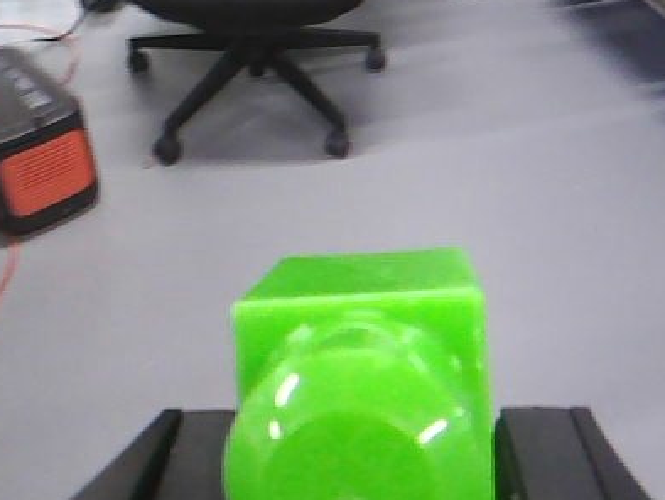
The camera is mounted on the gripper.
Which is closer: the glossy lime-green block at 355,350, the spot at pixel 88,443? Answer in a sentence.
Between the glossy lime-green block at 355,350 and the spot at pixel 88,443, the one that comes first in depth is the glossy lime-green block at 355,350.
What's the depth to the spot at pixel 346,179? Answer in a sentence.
The depth of the spot at pixel 346,179 is 1.81 metres.
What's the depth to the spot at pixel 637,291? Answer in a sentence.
From the lens, the spot at pixel 637,291 is about 1.58 metres away.
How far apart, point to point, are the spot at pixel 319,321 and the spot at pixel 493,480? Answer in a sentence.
The distance separating the spot at pixel 319,321 and the spot at pixel 493,480 is roughly 0.03 metres.
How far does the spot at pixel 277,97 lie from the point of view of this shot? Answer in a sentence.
The camera is separated from the spot at pixel 277,97 by 2.03 metres.
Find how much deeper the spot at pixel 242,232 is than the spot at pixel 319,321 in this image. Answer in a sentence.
The distance from the camera to the spot at pixel 242,232 minus the distance to the spot at pixel 319,321 comes out to 1.59 metres.
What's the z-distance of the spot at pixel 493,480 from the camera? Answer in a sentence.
Looking through the camera, the spot at pixel 493,480 is about 0.10 metres away.
